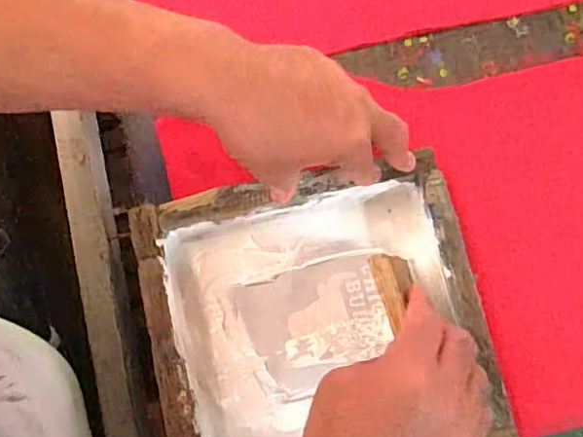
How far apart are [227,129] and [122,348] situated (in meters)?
0.274

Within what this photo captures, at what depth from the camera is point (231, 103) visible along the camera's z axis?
33.1cm

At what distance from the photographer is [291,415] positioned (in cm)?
45.0

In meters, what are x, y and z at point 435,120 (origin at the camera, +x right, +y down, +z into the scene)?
(0.131, -0.089, 0.516)

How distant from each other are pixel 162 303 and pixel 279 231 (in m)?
0.121

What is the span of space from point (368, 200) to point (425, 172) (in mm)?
59

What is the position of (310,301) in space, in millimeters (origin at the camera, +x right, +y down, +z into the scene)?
(17, 71, 475)

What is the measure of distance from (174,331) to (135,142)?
0.616ft

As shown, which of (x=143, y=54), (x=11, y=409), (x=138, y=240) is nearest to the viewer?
(x=143, y=54)

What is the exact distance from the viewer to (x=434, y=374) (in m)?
0.321

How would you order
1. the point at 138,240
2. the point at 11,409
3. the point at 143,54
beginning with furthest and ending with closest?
the point at 138,240
the point at 11,409
the point at 143,54

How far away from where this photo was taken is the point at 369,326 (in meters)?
0.471

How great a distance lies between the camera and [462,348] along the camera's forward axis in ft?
1.154

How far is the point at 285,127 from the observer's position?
346mm

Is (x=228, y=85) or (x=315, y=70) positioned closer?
(x=228, y=85)

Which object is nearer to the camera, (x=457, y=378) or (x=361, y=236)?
(x=457, y=378)

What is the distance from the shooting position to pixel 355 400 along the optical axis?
0.317m

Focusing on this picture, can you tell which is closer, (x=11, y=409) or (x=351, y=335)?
(x=11, y=409)

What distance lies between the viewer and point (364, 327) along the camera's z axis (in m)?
0.470

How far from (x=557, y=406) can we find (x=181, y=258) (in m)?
0.341

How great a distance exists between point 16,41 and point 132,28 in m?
0.061

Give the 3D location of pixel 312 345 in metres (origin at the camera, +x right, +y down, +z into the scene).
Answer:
(0.018, 0.108, 0.465)

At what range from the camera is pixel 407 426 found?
0.307 m
